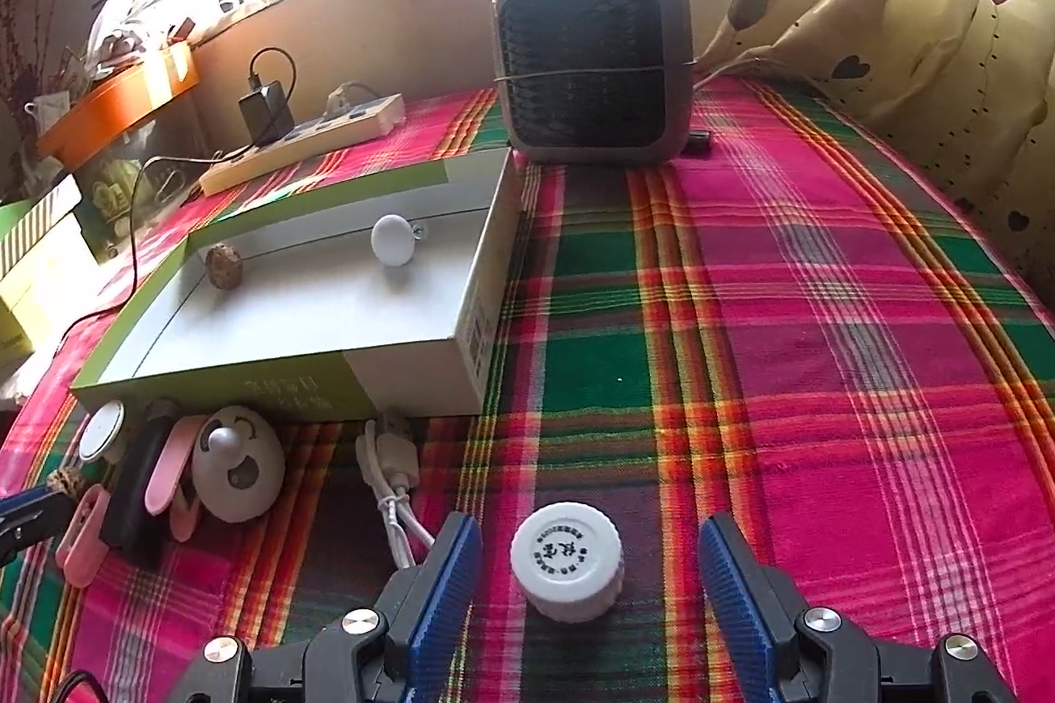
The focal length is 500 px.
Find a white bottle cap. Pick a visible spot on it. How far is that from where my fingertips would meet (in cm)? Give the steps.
Where the fingertips would meet: at (589, 536), depth ≈ 12.9 cm
White bottle cap: at (566, 572), depth ≈ 11.1 cm
Forward = object depth - fingertip depth = 11.1 - 12.9 = -1.8 cm
Right of the fingertips ≈ -0.6 cm
Down from the fingertips ≈ 0.4 cm
Total distance = sqrt(forward^2 + right^2 + down^2) = sqrt((-1.8)^2 + (-0.6)^2 + 0.4^2) = 1.9 cm
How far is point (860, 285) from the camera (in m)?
0.194
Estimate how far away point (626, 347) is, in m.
0.180
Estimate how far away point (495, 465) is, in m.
0.153
